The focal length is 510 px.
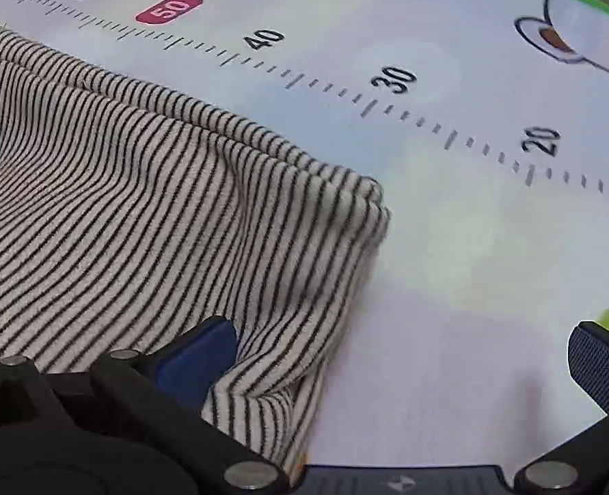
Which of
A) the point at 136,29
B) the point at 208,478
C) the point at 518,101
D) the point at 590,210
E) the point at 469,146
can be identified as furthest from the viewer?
the point at 136,29

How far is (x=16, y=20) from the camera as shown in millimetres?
359

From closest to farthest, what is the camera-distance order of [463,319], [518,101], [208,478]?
1. [208,478]
2. [463,319]
3. [518,101]

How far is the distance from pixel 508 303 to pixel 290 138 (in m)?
0.136

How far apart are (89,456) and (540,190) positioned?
0.245 m

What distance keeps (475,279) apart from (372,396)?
7.1 cm

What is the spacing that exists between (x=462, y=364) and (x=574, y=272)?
76mm

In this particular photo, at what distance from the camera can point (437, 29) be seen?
365 mm

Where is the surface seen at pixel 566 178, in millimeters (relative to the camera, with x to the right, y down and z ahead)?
(143, -37, 252)

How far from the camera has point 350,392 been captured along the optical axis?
170 mm

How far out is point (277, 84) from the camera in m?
0.295

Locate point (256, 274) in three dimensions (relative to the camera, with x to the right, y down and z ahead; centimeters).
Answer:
(-1.5, 0.8, 15.6)

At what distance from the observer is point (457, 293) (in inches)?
7.87

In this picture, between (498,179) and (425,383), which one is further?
(498,179)

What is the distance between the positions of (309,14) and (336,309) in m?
0.299

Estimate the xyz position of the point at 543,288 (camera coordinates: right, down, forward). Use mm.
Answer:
(101, 19, 201)

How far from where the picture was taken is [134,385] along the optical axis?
0.277 feet

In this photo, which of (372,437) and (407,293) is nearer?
(372,437)

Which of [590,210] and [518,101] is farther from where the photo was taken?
[518,101]

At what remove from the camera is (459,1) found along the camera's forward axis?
398 millimetres

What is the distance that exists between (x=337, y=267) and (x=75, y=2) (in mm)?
382

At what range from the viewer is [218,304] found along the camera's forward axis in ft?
0.513

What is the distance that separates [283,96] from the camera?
0.941ft
